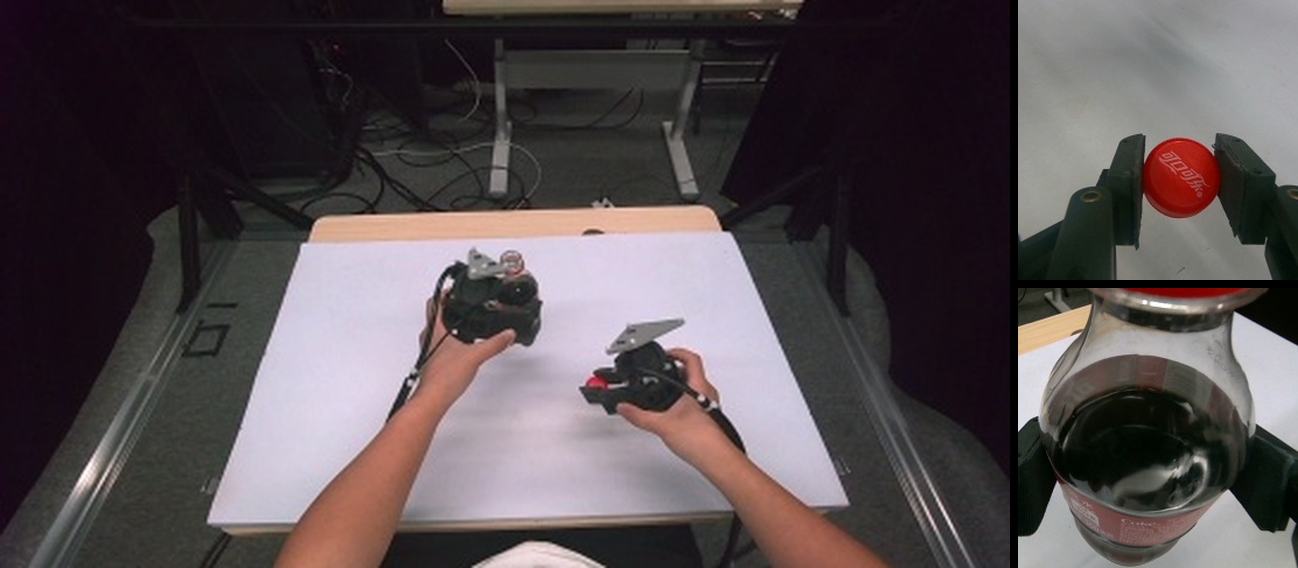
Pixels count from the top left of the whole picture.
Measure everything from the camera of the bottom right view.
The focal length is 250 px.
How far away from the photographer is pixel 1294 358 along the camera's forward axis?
1.320 ft

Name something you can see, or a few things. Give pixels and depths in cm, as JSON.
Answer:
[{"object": "cola bottle", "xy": [1146, 457], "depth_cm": 6.7}]

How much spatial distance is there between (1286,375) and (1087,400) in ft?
1.200

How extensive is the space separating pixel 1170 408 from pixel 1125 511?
31 millimetres

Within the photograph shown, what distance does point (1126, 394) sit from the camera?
0.066 metres

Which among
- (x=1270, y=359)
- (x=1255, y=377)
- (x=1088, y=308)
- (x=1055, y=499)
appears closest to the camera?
(x=1055, y=499)

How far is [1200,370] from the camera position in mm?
64

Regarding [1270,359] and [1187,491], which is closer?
[1187,491]

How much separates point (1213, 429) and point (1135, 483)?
0.025m

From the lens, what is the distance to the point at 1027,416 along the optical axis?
249 mm

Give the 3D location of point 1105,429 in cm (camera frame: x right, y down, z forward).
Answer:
(-1.4, 0.0, 6.7)

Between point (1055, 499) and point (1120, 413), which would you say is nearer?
point (1120, 413)

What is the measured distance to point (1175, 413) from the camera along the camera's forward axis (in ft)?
0.220

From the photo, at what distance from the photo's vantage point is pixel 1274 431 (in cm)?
30.2

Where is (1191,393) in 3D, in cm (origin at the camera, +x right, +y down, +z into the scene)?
(0.8, -0.9, 6.6)

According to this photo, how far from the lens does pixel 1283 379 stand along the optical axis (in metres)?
0.366

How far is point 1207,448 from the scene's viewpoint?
0.071 metres

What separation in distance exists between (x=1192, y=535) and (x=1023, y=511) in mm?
170
